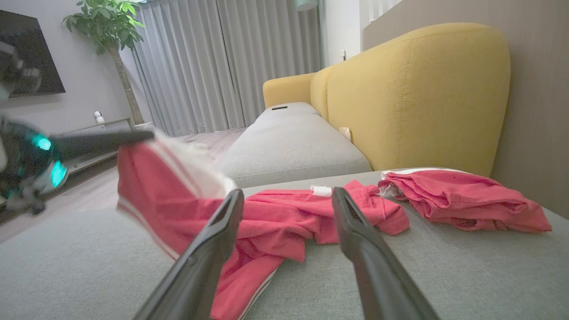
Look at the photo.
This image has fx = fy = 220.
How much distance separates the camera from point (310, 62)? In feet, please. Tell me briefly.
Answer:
Its depth is about 12 feet.
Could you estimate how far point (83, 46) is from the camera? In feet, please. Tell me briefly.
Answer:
Its depth is about 8 feet.
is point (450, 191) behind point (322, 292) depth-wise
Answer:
Yes.
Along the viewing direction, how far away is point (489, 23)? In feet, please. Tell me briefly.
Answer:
It's 2 feet away.
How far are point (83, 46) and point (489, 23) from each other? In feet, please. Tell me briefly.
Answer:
12 feet or so.
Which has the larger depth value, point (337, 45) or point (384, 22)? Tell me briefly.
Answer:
That would be point (337, 45).
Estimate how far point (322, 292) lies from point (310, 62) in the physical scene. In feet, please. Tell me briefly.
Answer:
The distance is about 13 feet.
